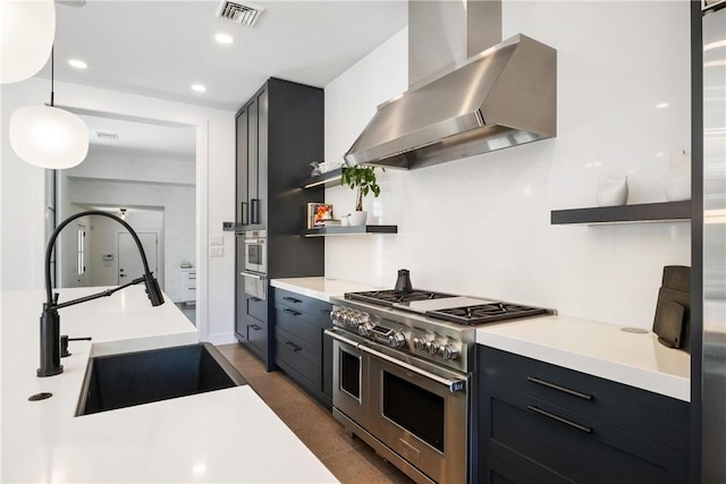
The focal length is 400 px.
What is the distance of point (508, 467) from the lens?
1499 mm

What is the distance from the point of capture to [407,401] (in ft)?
6.39

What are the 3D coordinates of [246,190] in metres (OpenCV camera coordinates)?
(-1.30, -0.57, 4.44)

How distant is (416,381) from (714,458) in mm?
1091

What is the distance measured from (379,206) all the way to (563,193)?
159cm

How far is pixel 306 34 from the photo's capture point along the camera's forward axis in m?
3.03

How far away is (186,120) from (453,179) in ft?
11.4

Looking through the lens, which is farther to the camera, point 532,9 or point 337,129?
point 337,129

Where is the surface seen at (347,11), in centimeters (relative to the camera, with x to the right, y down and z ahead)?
(-10, -157, 271)

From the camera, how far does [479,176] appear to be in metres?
2.34

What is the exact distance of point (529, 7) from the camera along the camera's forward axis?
2.09m

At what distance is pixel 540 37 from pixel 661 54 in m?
0.62

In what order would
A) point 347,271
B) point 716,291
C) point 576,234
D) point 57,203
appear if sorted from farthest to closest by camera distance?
point 57,203
point 347,271
point 576,234
point 716,291

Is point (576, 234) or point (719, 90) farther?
point (576, 234)

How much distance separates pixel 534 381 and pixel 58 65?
4492 millimetres

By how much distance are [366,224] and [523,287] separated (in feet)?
4.62

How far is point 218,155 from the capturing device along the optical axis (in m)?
4.78

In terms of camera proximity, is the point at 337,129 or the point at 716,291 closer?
the point at 716,291

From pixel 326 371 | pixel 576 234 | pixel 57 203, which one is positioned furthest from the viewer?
pixel 57 203

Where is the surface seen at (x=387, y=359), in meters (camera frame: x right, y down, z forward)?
(0.12, 0.60, 2.02)

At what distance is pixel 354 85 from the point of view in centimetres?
359

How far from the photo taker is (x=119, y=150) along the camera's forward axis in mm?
6797

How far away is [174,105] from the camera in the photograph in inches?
178
